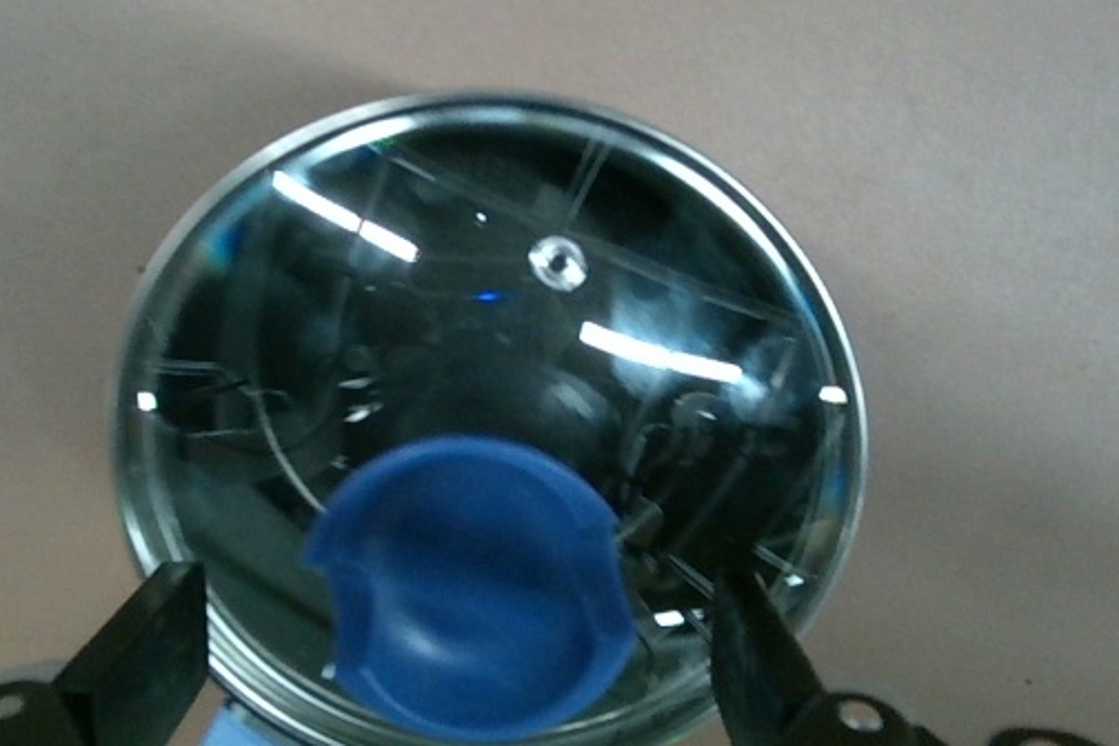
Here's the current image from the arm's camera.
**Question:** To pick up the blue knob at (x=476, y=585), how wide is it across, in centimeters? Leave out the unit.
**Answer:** 5

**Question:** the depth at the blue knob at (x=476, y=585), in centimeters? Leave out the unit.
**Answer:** 15

